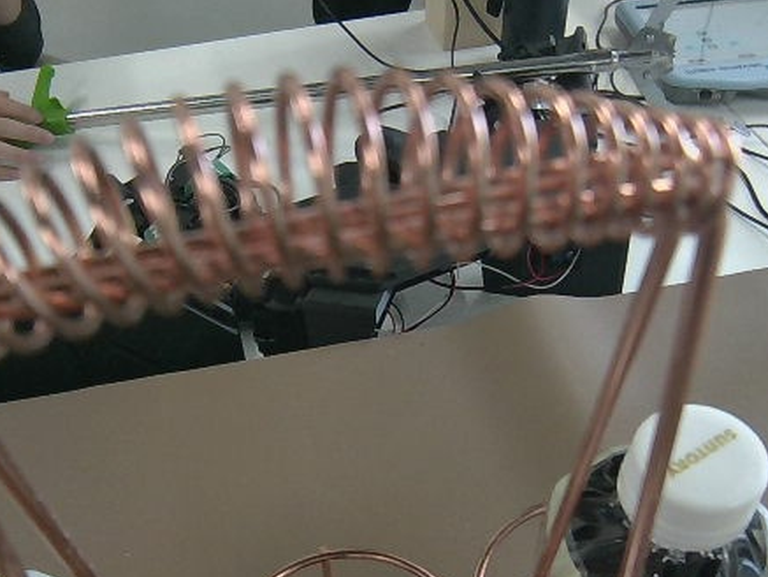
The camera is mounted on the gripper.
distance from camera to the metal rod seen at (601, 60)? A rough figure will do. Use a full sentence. The metal rod seen at (601, 60) lies at roughly 0.74m from the camera.
